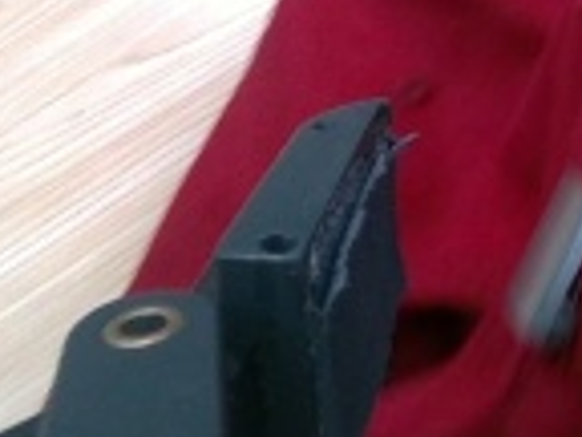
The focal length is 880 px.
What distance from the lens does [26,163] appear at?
0.251 metres

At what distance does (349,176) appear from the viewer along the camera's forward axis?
0.287 ft

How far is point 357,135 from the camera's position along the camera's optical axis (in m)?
0.092

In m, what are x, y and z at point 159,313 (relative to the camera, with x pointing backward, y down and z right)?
(-0.073, 0.007, -0.009)

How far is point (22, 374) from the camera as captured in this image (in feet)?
0.718

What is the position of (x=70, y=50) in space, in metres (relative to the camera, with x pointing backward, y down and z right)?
(-0.270, -0.049, -0.061)

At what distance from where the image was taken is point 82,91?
260mm

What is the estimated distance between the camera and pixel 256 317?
7.6 centimetres

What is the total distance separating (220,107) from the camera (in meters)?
0.247

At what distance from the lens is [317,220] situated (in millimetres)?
79

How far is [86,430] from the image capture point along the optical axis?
2.47 inches

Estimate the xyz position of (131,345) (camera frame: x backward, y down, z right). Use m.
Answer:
(-0.070, 0.009, -0.011)

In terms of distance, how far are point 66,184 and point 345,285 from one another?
0.175 metres
